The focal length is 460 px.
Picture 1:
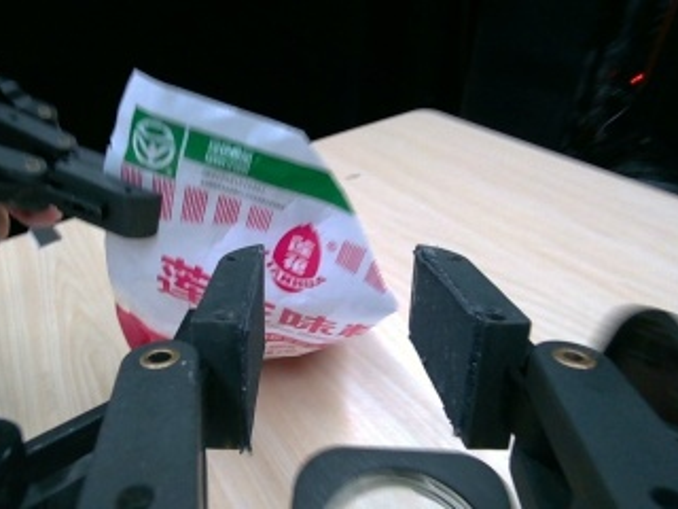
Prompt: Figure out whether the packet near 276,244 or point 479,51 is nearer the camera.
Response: The packet near 276,244.

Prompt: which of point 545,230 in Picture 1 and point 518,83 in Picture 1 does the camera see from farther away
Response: Point 518,83 in Picture 1.

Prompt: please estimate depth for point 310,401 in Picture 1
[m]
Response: 0.28m.

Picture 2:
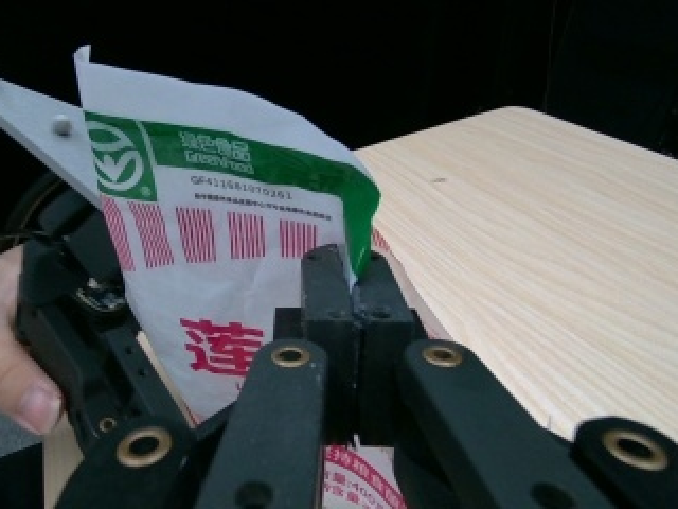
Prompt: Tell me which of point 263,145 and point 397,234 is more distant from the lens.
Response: Point 397,234.

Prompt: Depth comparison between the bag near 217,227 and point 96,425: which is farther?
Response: Point 96,425.

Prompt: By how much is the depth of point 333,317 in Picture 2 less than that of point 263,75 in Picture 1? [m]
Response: 1.19m.

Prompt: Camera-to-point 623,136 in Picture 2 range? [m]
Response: 1.38m.

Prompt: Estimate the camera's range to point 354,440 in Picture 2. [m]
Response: 0.09m.

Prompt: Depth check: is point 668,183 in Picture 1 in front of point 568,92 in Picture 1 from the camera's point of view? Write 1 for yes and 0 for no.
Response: 0

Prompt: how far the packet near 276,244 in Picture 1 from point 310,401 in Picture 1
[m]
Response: 0.13m.

